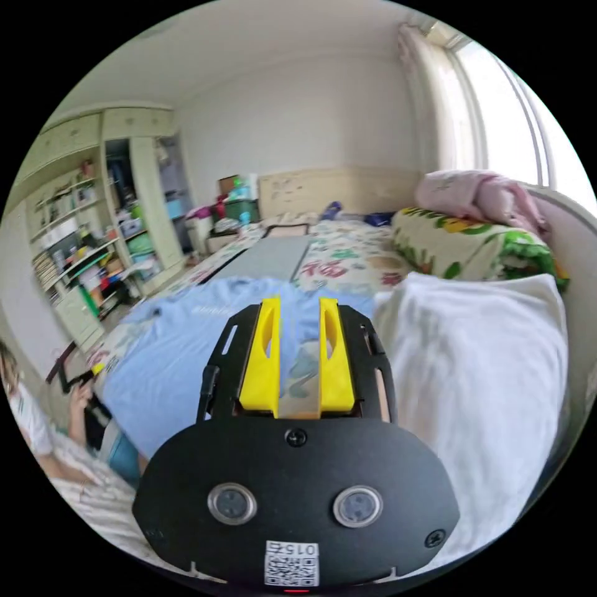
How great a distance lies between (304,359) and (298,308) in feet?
0.789

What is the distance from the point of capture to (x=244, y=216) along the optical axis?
7.283 ft

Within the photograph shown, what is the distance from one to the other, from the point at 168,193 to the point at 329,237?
3.292m

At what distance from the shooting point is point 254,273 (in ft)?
3.293

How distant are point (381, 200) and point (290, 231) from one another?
56.43 inches

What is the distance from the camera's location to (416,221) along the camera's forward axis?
87.1 centimetres

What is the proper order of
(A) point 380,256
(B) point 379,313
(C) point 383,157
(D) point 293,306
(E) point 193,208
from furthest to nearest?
(E) point 193,208, (C) point 383,157, (A) point 380,256, (D) point 293,306, (B) point 379,313

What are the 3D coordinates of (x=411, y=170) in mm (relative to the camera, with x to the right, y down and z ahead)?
(1583, -1877, 1758)

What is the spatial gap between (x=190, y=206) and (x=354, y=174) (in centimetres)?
298.0

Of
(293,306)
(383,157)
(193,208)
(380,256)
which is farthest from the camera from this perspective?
(193,208)

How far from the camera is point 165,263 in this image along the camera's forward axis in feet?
8.625

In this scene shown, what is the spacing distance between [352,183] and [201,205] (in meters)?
2.664

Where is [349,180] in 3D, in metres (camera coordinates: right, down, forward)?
(0.693, -1.728, 2.069)

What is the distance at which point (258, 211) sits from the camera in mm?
2564

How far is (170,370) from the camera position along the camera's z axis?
453 mm

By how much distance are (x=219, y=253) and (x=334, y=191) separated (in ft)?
5.883

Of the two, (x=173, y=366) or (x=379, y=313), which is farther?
(x=173, y=366)

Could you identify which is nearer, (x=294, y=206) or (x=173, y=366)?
(x=173, y=366)

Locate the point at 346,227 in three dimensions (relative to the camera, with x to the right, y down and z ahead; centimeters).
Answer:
(52.2, -84.6, 181.9)

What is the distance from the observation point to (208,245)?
2420mm

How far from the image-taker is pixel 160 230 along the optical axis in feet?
7.855

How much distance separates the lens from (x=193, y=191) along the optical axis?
8.474 ft
